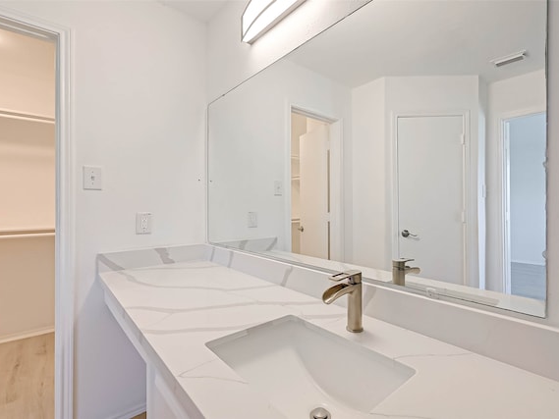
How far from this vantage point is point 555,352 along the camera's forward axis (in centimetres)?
55

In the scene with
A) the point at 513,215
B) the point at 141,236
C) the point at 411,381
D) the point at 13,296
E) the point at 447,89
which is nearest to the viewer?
the point at 411,381

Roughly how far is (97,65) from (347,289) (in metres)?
1.49

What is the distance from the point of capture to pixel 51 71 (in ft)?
8.06

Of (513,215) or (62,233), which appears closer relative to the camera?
(513,215)

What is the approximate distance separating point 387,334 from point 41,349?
8.71 ft

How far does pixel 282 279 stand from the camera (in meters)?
1.17

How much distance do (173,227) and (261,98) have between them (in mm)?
833

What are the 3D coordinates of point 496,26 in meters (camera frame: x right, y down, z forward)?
(0.50, -0.42, 0.67)

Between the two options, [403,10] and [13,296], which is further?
[13,296]

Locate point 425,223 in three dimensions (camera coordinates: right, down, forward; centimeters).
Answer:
(42, 4, 83)

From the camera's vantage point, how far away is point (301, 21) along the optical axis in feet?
3.74

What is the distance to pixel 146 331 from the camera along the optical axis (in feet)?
2.46

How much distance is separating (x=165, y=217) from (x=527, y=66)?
4.98 feet

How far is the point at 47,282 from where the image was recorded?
2455 millimetres

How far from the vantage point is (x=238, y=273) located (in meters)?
1.38

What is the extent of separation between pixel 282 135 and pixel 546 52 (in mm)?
918

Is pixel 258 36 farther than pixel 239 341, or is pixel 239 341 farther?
pixel 258 36

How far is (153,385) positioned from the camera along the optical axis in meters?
0.72

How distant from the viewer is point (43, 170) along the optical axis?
7.87 feet

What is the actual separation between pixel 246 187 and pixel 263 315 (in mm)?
814

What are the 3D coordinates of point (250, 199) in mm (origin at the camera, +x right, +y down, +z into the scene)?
(-157, -52, 1520)

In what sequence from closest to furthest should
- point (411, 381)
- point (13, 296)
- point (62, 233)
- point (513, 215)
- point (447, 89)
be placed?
point (411, 381) → point (513, 215) → point (447, 89) → point (62, 233) → point (13, 296)
